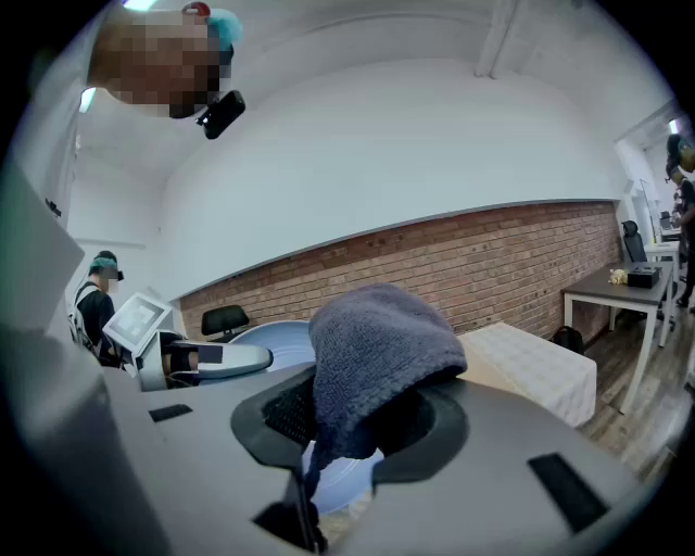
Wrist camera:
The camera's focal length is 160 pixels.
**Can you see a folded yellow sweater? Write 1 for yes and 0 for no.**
0

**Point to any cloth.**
(375, 352)

